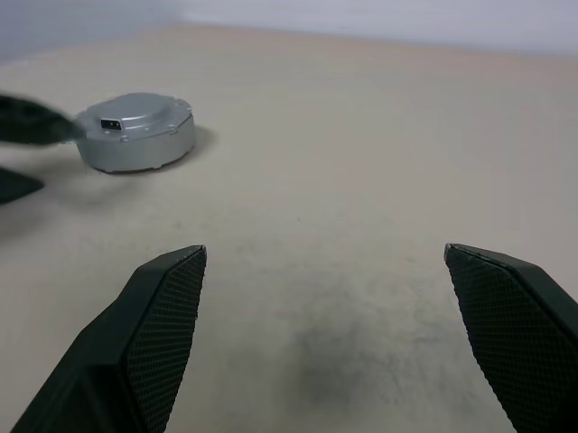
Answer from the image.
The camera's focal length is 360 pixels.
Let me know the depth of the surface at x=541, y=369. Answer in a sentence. That's 65 mm.
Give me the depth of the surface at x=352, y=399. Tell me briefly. 139 mm, roughly.
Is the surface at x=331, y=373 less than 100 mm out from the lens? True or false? False.
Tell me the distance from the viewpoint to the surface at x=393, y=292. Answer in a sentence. The depth is 182 mm.
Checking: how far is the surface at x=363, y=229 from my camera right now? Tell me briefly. Estimated at 223 mm.
